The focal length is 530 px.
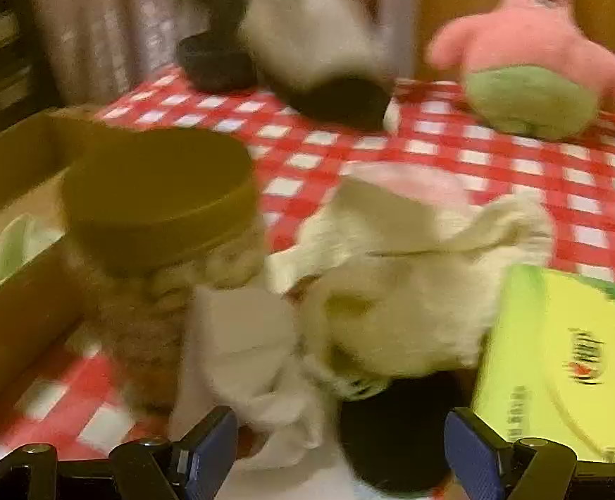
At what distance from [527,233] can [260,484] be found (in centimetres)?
21.1

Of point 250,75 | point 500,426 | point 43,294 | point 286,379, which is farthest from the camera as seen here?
point 250,75

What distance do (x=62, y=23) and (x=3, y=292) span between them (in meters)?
2.103

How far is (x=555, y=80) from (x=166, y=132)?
416 mm

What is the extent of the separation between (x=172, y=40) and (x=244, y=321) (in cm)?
179.5

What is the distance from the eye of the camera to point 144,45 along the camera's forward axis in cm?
183.2

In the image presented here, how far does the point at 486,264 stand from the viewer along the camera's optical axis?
311 mm

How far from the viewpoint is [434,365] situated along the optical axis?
24.8 centimetres

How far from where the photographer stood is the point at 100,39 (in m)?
1.874

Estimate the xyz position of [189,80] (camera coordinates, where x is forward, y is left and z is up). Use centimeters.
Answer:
(66.3, 15.7, 22.6)

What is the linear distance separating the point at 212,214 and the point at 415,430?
14.4cm

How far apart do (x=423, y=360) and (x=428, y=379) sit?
0.083ft

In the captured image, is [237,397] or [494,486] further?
[237,397]

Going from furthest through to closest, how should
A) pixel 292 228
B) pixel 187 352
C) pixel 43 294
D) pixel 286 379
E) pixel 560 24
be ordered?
pixel 560 24
pixel 292 228
pixel 43 294
pixel 286 379
pixel 187 352

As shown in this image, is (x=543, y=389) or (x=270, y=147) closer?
(x=543, y=389)

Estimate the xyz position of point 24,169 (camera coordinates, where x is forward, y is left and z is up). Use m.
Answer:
(0.475, 0.287, 0.085)

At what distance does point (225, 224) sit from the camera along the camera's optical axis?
0.210m

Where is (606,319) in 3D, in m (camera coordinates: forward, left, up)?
(0.202, -0.130, -0.029)

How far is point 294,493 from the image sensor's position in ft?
0.750

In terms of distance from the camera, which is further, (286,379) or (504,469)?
(286,379)

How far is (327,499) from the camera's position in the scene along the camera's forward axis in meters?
0.225

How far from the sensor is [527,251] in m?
0.301

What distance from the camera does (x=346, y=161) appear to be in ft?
1.662
